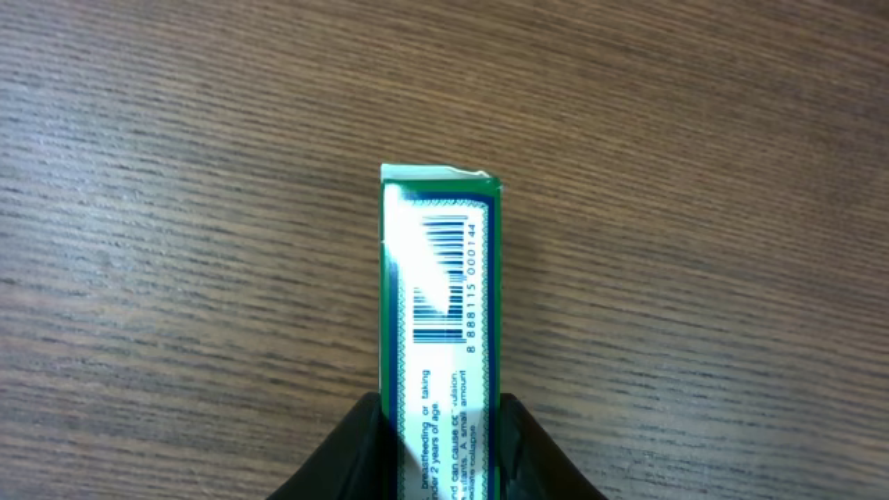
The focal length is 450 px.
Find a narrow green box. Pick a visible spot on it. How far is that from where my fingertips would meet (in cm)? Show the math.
Where the fingertips would meet: pixel (439, 414), depth ~ 9.5 cm
Narrow green box: pixel (439, 200), depth ~ 7.8 cm
Ahead = object depth - fingertip depth = 7.8 - 9.5 = -1.7 cm
Right of the fingertips ~ 0.0 cm
Down from the fingertips ~ -4.3 cm
Straight-line distance = sqrt(ahead**2 + right**2 + down**2) = sqrt((-1.7)**2 + 0.0**2 + (-4.3)**2) = 4.6 cm
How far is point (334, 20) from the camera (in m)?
0.127
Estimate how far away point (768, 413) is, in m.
0.126
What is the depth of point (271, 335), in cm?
11.2
